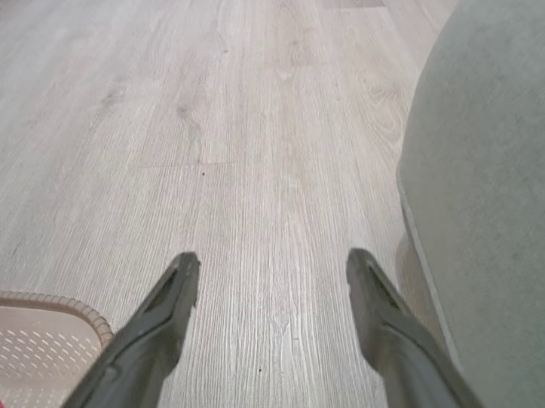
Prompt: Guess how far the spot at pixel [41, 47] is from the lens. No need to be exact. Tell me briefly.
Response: Depth: 1.00 m.

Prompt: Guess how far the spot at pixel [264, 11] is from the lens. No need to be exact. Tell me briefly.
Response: Depth: 1.07 m.

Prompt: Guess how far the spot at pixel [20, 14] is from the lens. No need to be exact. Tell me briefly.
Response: Depth: 1.18 m.

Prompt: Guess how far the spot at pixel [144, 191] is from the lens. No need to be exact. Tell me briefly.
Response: Depth: 0.61 m.

